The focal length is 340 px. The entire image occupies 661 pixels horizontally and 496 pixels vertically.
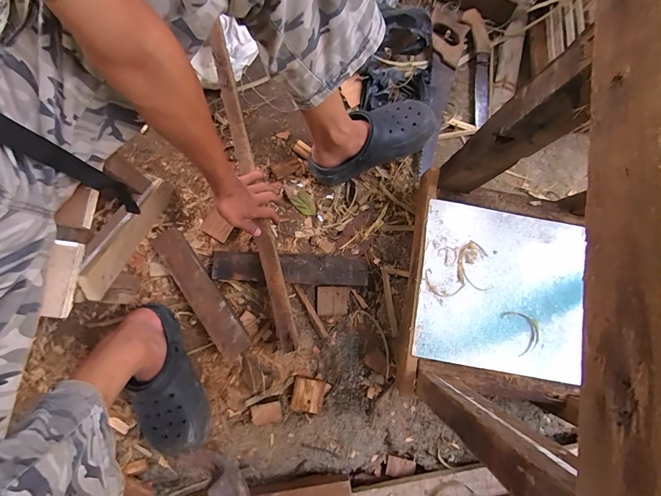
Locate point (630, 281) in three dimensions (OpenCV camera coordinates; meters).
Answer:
(0.172, 0.019, 0.194)

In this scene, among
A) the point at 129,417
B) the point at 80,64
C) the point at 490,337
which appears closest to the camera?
the point at 80,64

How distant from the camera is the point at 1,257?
36.4 centimetres

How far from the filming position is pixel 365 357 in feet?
2.307

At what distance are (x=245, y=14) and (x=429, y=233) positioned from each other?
1.429ft

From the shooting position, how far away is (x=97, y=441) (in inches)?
17.69

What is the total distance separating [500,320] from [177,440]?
0.607m

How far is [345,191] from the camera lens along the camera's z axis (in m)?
0.760

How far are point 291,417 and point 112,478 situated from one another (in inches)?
12.11

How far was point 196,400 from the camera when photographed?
24.39 inches

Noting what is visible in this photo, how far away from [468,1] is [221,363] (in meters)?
0.990

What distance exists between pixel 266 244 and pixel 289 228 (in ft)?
0.365

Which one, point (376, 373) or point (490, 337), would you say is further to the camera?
point (376, 373)

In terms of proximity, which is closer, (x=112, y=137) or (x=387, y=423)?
(x=112, y=137)

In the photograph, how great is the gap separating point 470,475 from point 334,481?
0.842ft

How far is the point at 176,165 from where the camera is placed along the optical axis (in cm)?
76.8

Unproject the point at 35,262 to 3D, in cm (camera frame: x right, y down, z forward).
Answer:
(-34.2, 1.7, 39.5)

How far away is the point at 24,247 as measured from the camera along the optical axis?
0.376 meters

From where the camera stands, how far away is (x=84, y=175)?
0.404m

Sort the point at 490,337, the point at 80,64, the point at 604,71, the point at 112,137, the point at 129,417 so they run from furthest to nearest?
1. the point at 129,417
2. the point at 490,337
3. the point at 112,137
4. the point at 80,64
5. the point at 604,71

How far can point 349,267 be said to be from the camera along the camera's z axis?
2.319 feet

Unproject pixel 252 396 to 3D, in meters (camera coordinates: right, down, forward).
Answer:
(-0.152, 0.288, 0.661)
